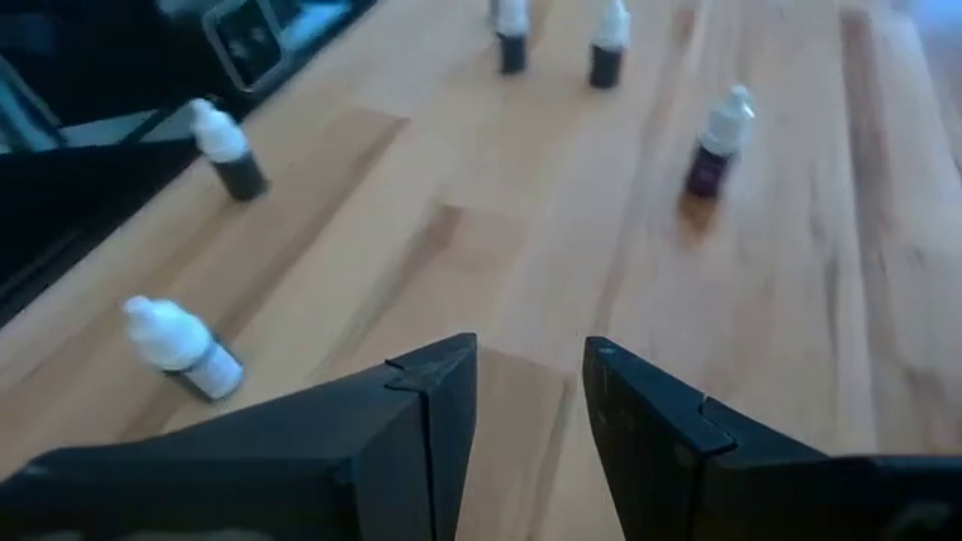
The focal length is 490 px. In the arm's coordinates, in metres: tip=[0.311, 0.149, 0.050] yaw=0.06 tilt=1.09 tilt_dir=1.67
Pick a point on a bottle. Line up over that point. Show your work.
Bottle: pixel (178, 346)
Spot straight below the gripper: (540, 461)
Error right in the picture ≈ -0.107 m
Error up in the picture ≈ 0.021 m
Picture right, in the arm's axes = (cos(yaw), sin(yaw)) = (cos(0.06), sin(0.06)) = (0.998, 0.060)
Picture up, in the arm's axes = (-sin(yaw), cos(yaw)) = (-0.060, 0.998)
Move = error right × picture right + error up × picture up = -0.107 × (0.998, 0.060) + 0.021 × (-0.060, 0.998) = (-0.108, 0.015) m
New position = tip + move = (0.311, 0.149) + (-0.108, 0.015) = (0.203, 0.164) m
Length of the move = √((-0.108)² + 0.015²) = 0.109 m
Already lined up (within 0.02 m)? 0.109 ≥ 0.02, so no
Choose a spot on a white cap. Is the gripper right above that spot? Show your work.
White cap: pixel (221, 142)
Spot straight below the gripper: (540, 461)
Error right in the picture ≈ -0.131 m
Error up in the picture ≈ 0.126 m
Picture right, in the arm's axes = (cos(yaw), sin(yaw)) = (cos(0.06), sin(0.06)) = (0.998, 0.060)
Picture up, in the arm's axes = (-sin(yaw), cos(yaw)) = (-0.060, 0.998)
Move = error right × picture right + error up × picture up = -0.131 × (0.998, 0.060) + 0.126 × (-0.060, 0.998) = (-0.138, 0.118) m
New position = tip + move = (0.311, 0.149) + (-0.138, 0.118) = (0.173, 0.267) m
Length of the move = √((-0.138)² + 0.118²) = 0.182 m
Lined up (within 0.02 m)? 0.182 ≥ 0.02, so no
